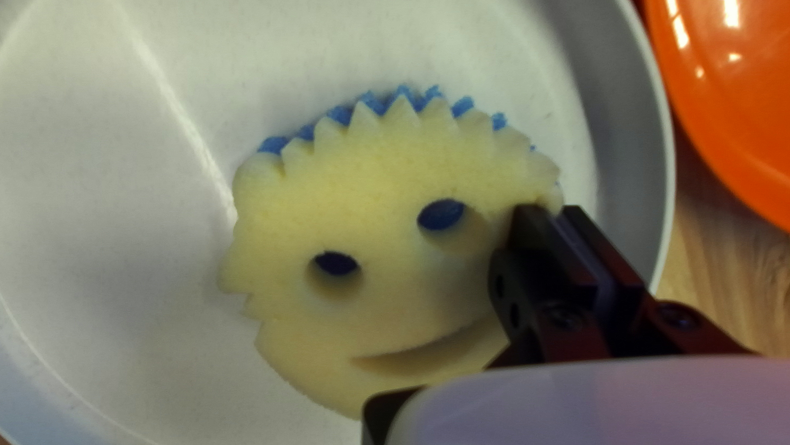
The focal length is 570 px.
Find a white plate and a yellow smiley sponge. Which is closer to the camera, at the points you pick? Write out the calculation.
White plate: pixel (99, 71), depth ≈ 17.9 cm
Yellow smiley sponge: pixel (374, 204), depth ≈ 15.4 cm
Depths: 15.4 < 17.9
Closer: yellow smiley sponge
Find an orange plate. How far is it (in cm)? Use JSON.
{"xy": [735, 1], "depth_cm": 17.3}
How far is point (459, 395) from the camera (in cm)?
7.6
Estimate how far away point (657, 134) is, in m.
0.168
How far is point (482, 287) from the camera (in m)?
0.162
